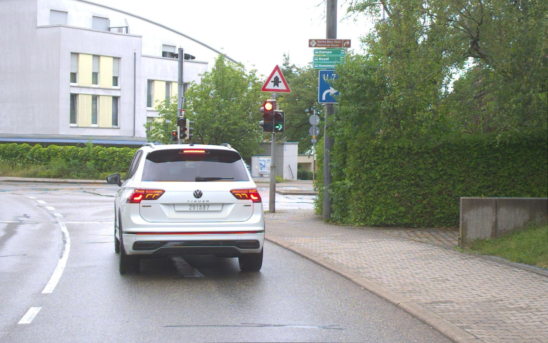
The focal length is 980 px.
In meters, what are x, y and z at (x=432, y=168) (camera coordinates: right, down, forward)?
(3.22, 0.01, 19.65)

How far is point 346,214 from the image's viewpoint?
70.3 ft

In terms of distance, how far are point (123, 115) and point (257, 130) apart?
721 inches

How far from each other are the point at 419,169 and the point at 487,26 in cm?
322

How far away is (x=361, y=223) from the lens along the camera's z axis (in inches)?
803

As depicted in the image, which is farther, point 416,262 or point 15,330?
point 416,262

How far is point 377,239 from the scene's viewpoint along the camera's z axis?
1729cm

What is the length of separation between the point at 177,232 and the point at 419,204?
934cm

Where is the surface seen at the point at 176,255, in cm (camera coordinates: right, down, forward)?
(-111, 102, 1144)

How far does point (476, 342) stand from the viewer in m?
7.79

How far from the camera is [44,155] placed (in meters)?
59.6

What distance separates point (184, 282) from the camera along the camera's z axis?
38.8ft

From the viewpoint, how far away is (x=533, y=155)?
19046 mm

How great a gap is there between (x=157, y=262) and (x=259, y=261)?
125cm

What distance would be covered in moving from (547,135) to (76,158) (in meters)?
43.1

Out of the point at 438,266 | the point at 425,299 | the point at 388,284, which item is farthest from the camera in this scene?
the point at 438,266

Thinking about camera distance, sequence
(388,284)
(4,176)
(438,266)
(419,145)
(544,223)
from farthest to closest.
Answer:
(4,176) → (419,145) → (544,223) → (438,266) → (388,284)

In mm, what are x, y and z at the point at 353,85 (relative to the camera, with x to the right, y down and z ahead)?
(1719, -1734, 20636)

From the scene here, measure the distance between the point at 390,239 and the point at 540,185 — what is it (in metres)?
3.77

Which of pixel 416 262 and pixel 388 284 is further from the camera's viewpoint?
pixel 416 262

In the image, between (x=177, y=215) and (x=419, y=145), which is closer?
(x=177, y=215)

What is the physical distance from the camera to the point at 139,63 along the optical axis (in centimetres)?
7142

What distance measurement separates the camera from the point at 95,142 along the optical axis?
183 ft
